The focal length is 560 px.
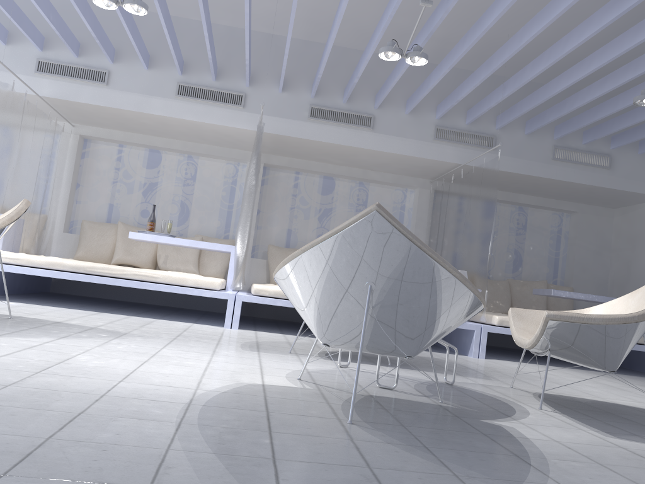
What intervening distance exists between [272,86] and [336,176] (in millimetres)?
1627

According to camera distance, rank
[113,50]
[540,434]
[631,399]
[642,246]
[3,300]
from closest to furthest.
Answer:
[540,434] → [631,399] → [3,300] → [113,50] → [642,246]

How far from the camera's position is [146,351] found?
112 inches

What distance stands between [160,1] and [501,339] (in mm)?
5495

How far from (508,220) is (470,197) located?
1987mm

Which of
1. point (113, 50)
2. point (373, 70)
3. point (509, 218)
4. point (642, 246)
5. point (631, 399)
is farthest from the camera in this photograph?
point (509, 218)

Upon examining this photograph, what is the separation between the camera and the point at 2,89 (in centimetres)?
476

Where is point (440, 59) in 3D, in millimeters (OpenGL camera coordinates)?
(1289, 1991, -6098)

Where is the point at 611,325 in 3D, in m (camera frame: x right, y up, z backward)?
(1.32, -0.38, -2.55)

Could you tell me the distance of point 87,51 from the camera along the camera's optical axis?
18.8 ft

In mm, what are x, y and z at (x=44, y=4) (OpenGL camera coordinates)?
(-2366, 2018, -4753)

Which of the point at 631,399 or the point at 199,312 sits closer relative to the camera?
the point at 631,399

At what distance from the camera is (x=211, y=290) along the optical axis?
4742 mm

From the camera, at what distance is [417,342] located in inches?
84.3

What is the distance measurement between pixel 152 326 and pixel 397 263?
270 centimetres

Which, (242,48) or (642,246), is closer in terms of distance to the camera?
(242,48)

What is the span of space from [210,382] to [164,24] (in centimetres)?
351

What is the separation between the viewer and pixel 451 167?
21.0ft

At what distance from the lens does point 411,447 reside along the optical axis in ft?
5.44

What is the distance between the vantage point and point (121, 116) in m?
6.05

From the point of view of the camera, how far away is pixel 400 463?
4.87 ft

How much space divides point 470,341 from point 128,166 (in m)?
4.54

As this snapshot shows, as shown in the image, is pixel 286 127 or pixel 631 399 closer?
pixel 631 399
